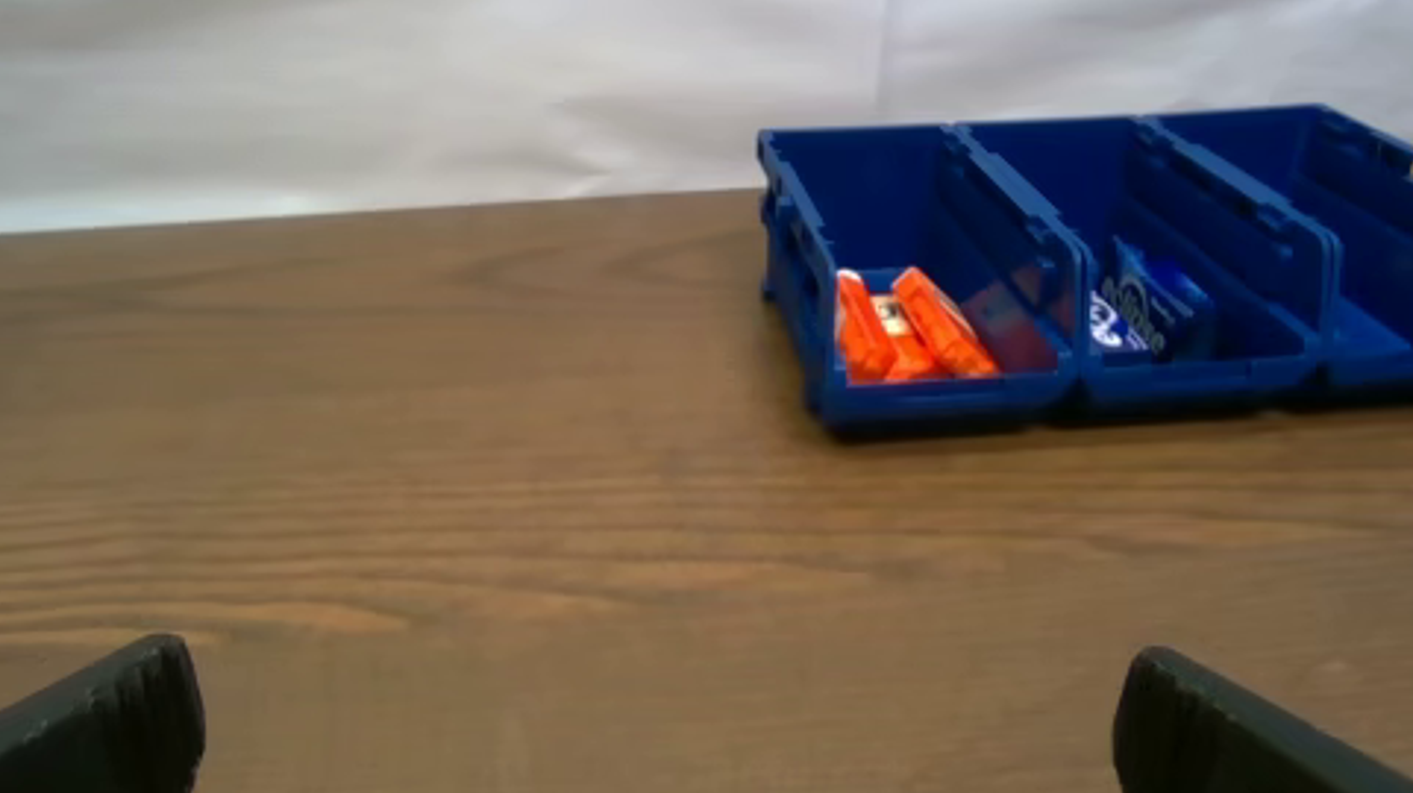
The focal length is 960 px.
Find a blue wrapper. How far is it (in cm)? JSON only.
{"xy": [1164, 306], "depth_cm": 41.1}
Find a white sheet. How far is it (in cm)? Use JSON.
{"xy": [80, 24], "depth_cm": 53.4}
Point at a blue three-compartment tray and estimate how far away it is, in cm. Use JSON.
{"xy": [1379, 265], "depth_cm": 44.3}
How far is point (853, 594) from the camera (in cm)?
32.5
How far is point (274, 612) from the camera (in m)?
0.325
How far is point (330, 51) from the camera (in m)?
0.552
